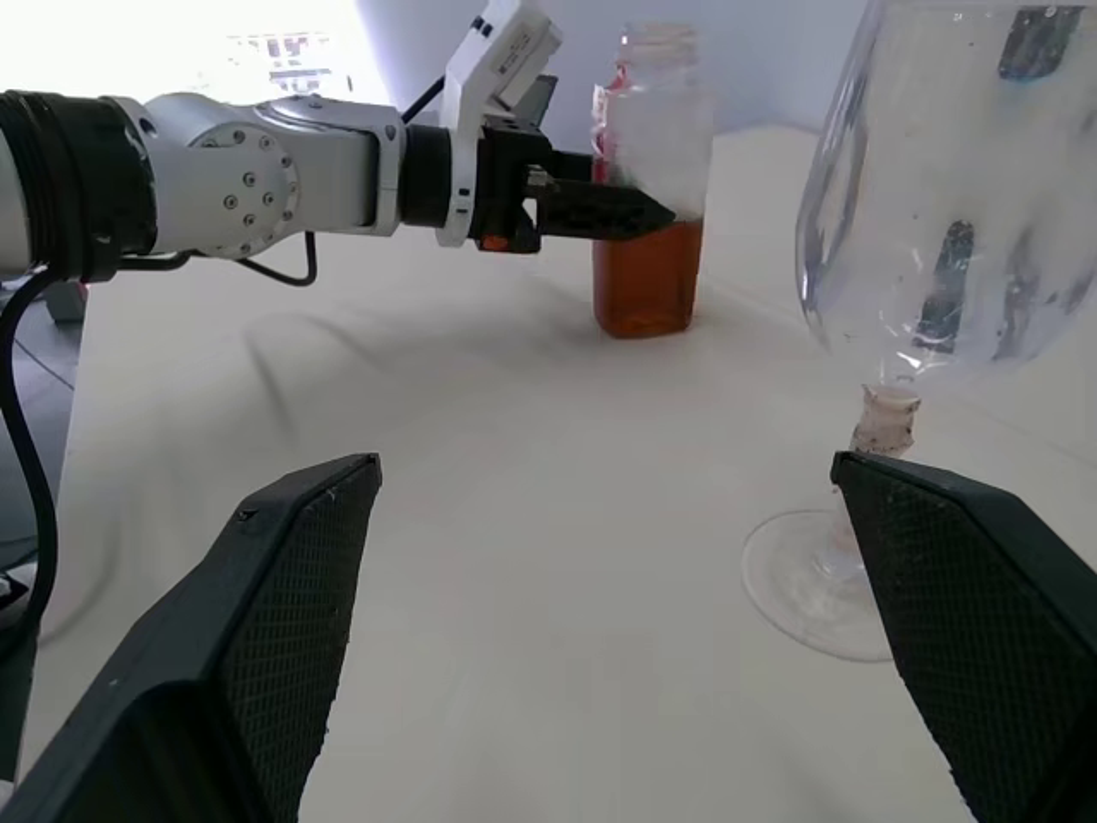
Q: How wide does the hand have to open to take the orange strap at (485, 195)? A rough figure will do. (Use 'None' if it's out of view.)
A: None
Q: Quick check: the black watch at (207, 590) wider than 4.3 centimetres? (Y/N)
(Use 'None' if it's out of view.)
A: None
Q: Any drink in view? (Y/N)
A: Y
